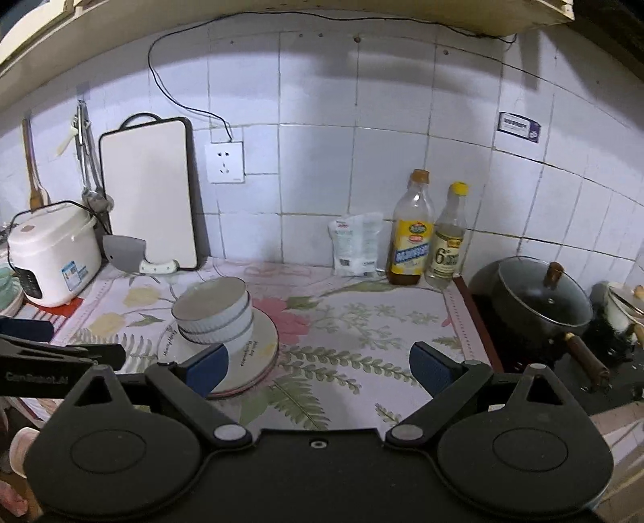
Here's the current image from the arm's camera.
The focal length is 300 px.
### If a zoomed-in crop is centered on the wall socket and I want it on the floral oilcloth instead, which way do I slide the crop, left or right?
Right.

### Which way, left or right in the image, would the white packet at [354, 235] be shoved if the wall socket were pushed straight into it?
Right.

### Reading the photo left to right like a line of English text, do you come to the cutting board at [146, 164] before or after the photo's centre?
Before.

